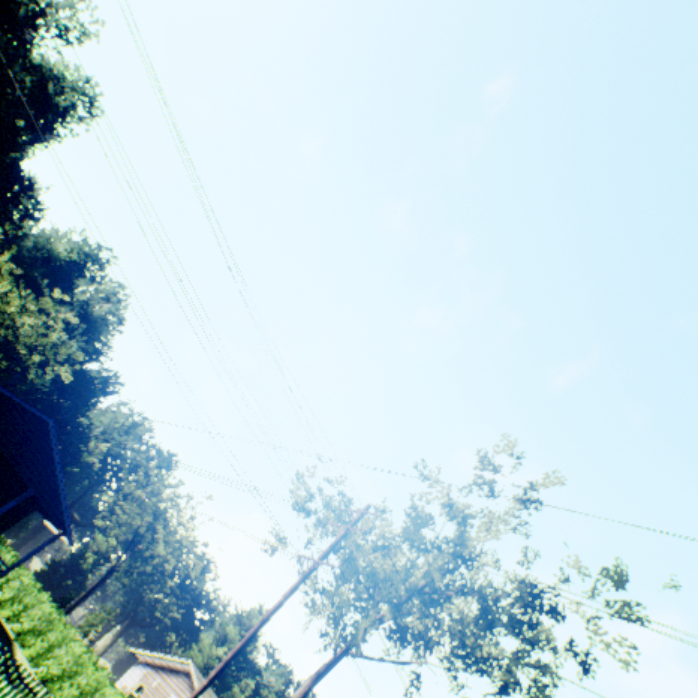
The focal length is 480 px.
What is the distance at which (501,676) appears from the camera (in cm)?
1958

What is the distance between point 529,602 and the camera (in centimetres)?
2044

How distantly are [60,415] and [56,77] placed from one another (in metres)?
39.4

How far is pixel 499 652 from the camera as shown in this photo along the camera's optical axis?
22.5 metres

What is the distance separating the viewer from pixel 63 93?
60.5m

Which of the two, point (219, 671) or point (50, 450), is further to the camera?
point (50, 450)

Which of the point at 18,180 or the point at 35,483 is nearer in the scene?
the point at 35,483

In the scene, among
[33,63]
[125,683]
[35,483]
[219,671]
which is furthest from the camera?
[33,63]

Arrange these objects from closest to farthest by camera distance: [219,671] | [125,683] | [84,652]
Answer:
[219,671] → [84,652] → [125,683]

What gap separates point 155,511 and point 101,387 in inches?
898

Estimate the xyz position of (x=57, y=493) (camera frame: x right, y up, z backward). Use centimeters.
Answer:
(-1363, -687, -2119)

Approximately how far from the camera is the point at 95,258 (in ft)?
259

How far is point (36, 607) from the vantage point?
26840 millimetres

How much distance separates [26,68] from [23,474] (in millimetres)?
58709

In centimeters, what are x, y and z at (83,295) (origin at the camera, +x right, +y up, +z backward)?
(-4360, 807, -7777)

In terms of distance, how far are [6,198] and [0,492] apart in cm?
4103

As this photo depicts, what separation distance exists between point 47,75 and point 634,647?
71969 millimetres

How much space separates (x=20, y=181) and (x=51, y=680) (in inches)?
2043

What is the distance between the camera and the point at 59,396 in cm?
6432

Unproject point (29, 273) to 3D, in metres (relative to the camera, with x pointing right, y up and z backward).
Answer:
(-47.21, 10.57, -70.08)

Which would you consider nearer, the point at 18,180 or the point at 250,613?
the point at 18,180

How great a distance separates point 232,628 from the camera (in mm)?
71394

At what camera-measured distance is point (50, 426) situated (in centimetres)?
2069
